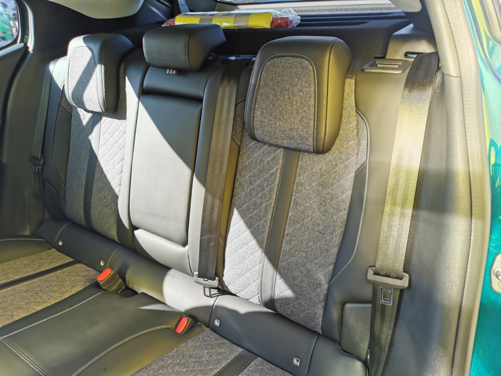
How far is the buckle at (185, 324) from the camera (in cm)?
89.8
